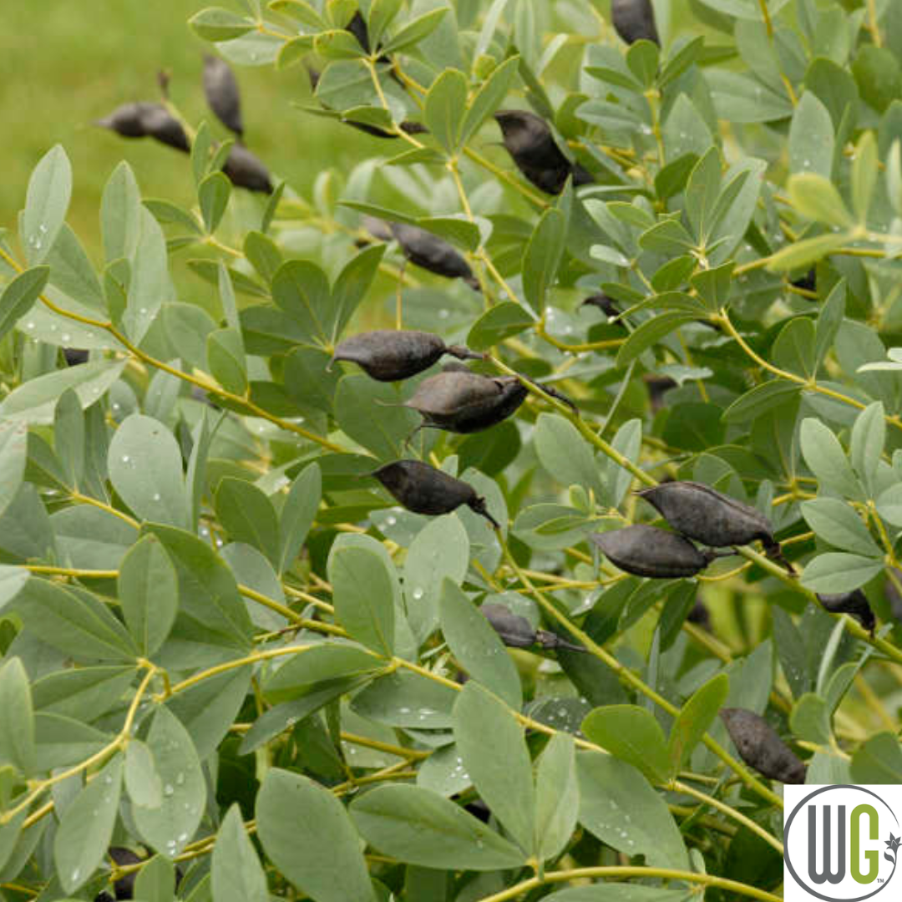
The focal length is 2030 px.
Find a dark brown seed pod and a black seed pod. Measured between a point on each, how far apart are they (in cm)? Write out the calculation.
Dark brown seed pod: at (471, 399), depth ~ 62.9 cm
Black seed pod: at (711, 516), depth ~ 61.9 cm
Difference across the image ~ 8.2 cm
Depth difference = 62.9 - 61.9 = 1.0 cm
Distance = sqrt(difference across the image**2 + depth difference**2) = sqrt(8.2**2 + 1.0**2) = 8.3 cm
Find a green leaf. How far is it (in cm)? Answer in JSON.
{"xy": [430, 831], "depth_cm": 56.4}
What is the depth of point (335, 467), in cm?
69.7
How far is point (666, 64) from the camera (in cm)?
77.7
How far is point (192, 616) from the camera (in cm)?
59.3
